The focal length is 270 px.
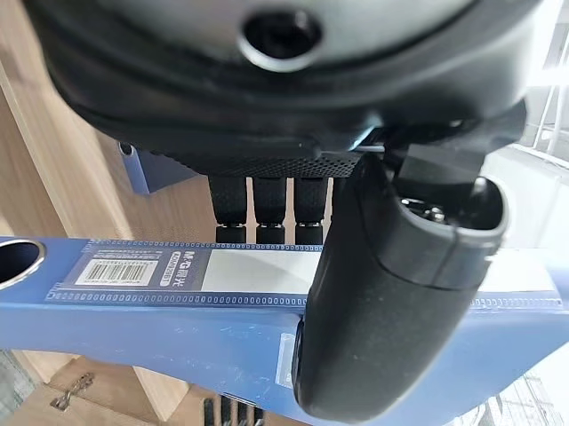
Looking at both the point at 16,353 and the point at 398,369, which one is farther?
the point at 16,353

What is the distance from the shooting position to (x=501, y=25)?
0.040 m

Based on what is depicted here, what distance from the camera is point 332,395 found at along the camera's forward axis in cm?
9.0

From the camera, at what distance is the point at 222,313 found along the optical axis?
0.365 ft

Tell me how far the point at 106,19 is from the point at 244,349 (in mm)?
125

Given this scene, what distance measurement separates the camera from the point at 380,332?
6.9cm

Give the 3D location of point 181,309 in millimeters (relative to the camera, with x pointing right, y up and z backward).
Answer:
(-48, -36, -114)

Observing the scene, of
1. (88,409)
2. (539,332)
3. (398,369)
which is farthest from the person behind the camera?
(88,409)

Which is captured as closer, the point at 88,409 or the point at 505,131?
the point at 505,131

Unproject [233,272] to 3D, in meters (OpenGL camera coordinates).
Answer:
(-0.027, -0.022, -0.117)

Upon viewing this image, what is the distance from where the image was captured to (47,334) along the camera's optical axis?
129 mm

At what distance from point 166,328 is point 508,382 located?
178 millimetres

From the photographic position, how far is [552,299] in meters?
0.113

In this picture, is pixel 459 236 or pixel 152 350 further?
pixel 152 350

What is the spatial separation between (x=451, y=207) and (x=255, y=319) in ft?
0.274

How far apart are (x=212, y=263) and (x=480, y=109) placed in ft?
0.352

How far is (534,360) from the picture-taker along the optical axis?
130 millimetres

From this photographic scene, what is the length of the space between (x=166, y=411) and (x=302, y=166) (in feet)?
2.428

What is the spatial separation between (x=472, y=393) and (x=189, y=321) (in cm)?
15.9

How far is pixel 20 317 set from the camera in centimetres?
12.0

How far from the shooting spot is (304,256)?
118 millimetres

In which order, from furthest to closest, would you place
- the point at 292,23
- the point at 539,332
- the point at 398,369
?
1. the point at 539,332
2. the point at 398,369
3. the point at 292,23

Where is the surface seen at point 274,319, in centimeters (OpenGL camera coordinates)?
(-0.9, -3.9, -10.9)
